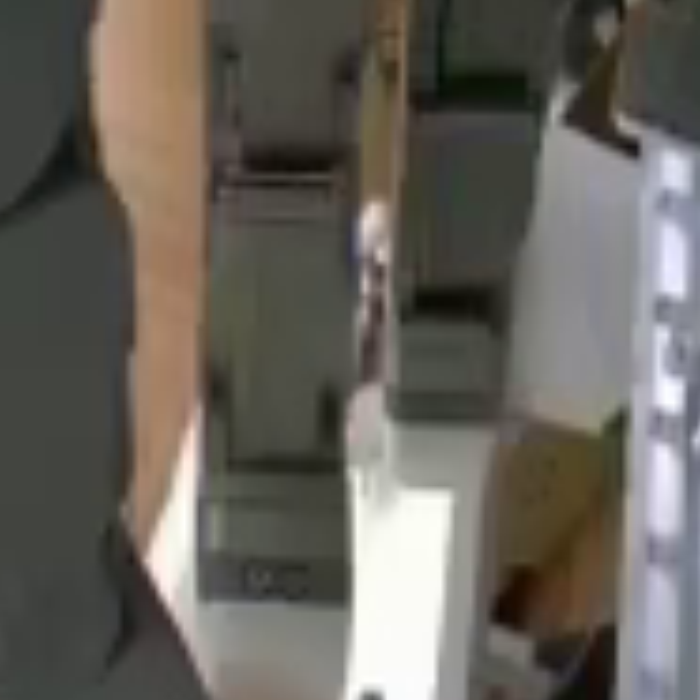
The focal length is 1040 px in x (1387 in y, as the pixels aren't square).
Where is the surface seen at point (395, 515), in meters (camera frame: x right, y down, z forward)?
(0.028, 0.082, 0.675)

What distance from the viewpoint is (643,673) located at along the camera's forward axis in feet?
0.80

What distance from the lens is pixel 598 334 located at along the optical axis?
0.68m

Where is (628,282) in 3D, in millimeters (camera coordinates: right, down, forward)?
(178, -32, 693)

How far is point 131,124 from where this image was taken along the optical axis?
2991mm

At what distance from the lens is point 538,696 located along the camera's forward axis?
3.144 feet

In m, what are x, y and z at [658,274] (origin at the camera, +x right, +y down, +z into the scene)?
(0.081, -0.014, 0.285)

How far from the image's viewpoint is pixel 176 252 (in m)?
2.87

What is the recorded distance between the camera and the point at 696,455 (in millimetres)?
251

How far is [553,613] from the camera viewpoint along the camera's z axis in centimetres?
205.6

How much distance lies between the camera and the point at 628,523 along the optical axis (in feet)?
0.88

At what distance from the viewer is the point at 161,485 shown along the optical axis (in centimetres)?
260.6
